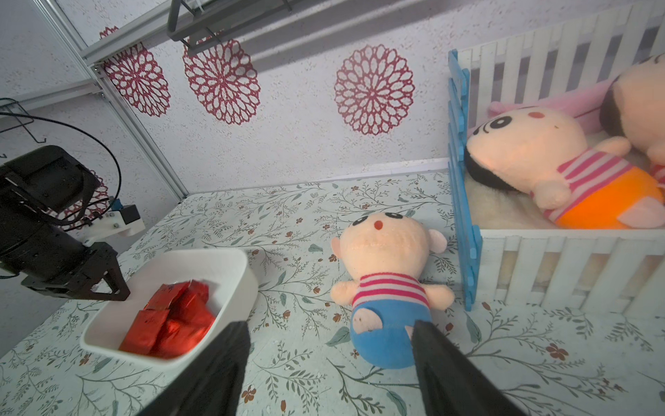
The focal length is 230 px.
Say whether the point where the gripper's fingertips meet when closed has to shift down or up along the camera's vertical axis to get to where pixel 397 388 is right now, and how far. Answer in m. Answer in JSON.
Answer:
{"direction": "down", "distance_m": 0.125}

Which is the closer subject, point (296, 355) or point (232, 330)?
point (232, 330)

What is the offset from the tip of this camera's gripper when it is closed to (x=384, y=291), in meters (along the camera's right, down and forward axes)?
(0.057, 0.034, 0.148)

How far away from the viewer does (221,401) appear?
79mm

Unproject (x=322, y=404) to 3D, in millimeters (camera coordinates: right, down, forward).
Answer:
(-7, 197, 246)

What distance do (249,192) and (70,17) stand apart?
23.72 inches

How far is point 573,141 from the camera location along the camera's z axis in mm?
237

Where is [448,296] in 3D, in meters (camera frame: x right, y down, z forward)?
(0.126, 0.092, 0.247)

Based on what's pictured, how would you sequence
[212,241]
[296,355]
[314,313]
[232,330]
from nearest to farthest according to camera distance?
1. [232,330]
2. [296,355]
3. [314,313]
4. [212,241]

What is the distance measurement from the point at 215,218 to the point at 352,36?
522mm

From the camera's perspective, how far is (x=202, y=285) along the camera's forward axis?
40.9cm

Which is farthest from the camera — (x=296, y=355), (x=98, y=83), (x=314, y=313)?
(x=98, y=83)

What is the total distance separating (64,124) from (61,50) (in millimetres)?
184

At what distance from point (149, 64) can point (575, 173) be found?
2.878 feet

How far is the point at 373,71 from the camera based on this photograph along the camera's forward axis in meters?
0.48

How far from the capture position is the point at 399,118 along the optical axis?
0.52m

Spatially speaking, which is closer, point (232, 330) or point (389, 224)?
point (232, 330)

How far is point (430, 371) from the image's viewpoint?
0.09 meters

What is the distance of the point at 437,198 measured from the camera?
0.44 meters

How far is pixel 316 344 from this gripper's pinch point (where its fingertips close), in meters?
0.23

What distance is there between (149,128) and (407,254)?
87.1 cm

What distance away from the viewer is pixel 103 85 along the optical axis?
2.175ft

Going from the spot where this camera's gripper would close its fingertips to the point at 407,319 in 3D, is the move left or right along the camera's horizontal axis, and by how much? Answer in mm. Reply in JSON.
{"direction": "right", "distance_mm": 73}

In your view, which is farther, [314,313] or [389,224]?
[314,313]

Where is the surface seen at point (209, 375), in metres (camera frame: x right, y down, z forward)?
(-0.037, 0.049, 0.071)

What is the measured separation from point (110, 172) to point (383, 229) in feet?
2.75

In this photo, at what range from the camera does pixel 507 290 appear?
258 mm
